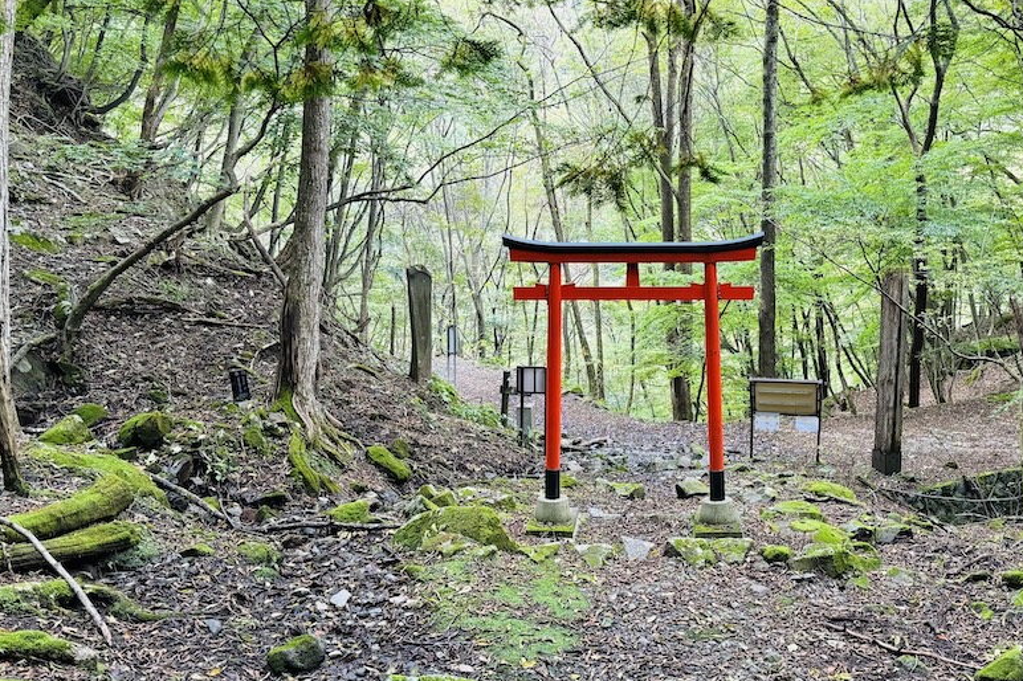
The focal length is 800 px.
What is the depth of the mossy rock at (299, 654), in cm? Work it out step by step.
Opposite edges: (268, 668), (323, 646)
Real size ≈ 31.4 cm
Apparent size = sqrt((323 - 268)^2 + (668 - 646)^2) = 59 px
Depth = focal length * real size / apparent size = 800 * 31.4 / 59 = 425.8 cm
